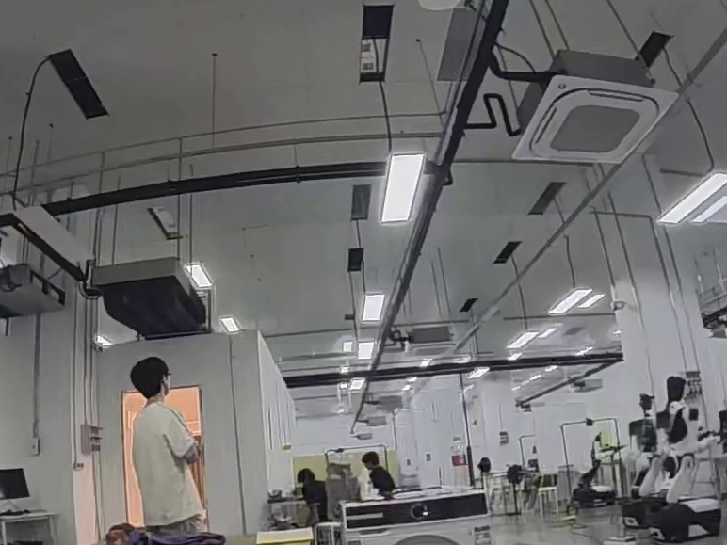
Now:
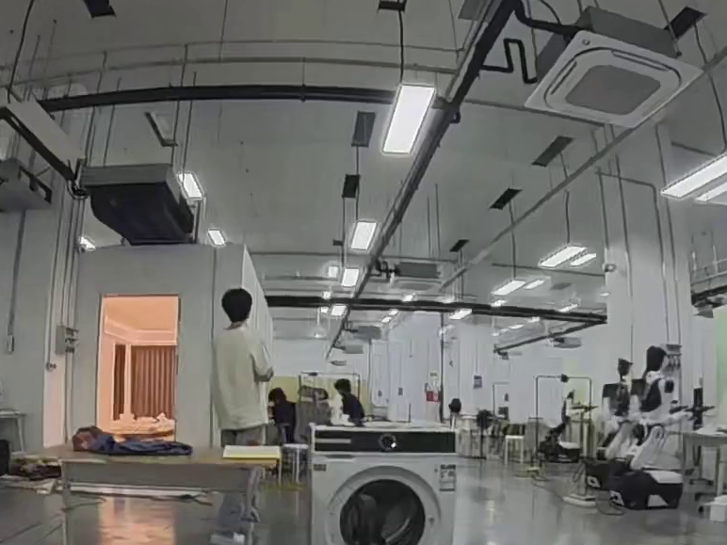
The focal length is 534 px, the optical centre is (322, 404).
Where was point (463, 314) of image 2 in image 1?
[481, 373]
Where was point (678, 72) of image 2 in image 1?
[655, 99]
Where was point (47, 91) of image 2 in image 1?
[51, 195]
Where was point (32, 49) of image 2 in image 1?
[32, 155]
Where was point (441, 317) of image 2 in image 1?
[459, 378]
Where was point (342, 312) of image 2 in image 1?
[361, 385]
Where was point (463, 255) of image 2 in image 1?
[474, 314]
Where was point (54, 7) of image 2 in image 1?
[49, 112]
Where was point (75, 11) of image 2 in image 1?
[70, 114]
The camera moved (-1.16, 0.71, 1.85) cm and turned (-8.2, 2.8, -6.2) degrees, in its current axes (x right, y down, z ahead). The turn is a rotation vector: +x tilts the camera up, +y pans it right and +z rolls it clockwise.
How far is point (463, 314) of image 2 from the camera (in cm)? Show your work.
Same point in image 1: (481, 373)
Lens distortion: small
Corrected for the turn = (481, 373) rotated by (8.2, -2.8, 6.2) degrees = (462, 312)
Shift in y = 312 − 314 = -2 px, too small to triangulate
Depth ≈ 839.7 cm
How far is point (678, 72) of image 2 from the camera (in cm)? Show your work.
Same point in image 1: (655, 99)
Lens distortion: too large to triangulate
Depth ≈ 269.5 cm
